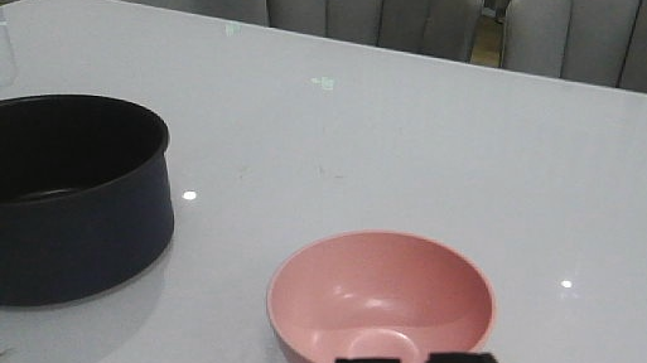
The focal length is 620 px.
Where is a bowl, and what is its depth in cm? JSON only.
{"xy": [396, 295], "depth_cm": 42.0}
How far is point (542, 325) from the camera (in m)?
0.437
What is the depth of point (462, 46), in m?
1.248
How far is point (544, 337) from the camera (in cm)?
42.8
